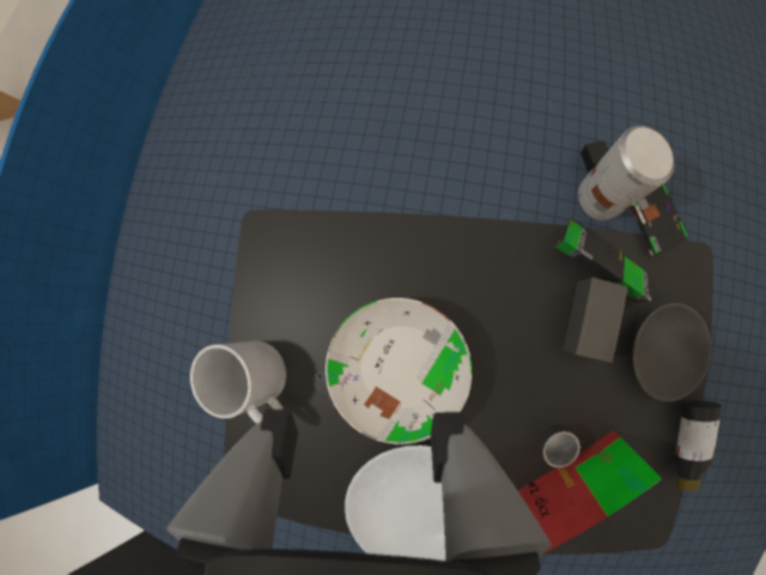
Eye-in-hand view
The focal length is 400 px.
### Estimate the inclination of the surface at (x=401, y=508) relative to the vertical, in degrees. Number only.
90

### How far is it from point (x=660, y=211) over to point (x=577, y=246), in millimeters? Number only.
124

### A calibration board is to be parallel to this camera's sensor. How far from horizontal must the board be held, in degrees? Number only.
12

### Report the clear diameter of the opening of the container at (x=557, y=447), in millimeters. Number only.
34

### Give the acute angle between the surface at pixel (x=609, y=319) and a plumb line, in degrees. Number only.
90

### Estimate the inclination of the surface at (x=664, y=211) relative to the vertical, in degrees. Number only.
90

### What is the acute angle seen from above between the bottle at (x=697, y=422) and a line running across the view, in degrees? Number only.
87

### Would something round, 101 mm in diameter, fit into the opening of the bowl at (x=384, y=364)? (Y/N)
Y

